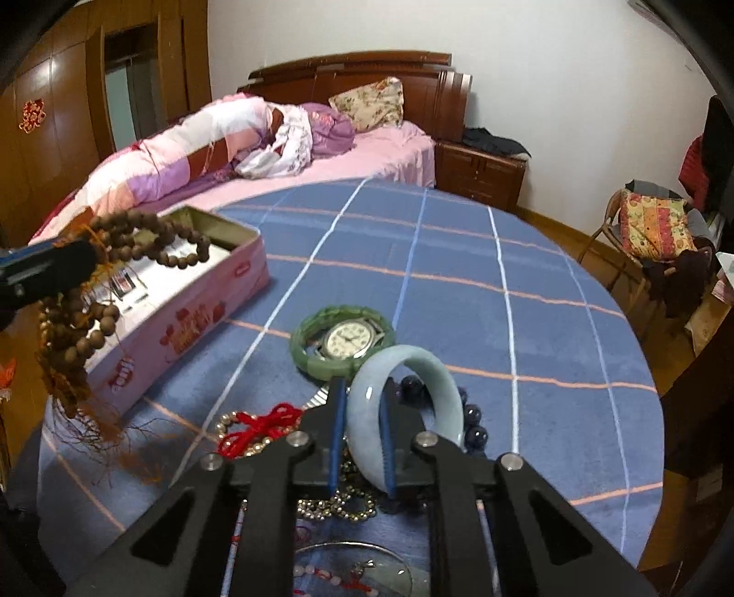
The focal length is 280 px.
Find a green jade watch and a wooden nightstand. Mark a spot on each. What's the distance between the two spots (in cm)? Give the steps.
Green jade watch: pixel (345, 334), depth ≈ 18.2 cm
Wooden nightstand: pixel (487, 179), depth ≈ 132.5 cm
Difference in the image plane ≈ 106.4 cm
Depth difference = 132.5 - 18.2 = 114.3 cm
Total distance = √(difference in the image plane² + depth difference²) = √(106.4² + 114.3²) = 156.2 cm
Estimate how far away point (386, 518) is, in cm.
11.3
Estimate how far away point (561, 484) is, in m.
0.109
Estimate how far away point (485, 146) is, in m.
1.291
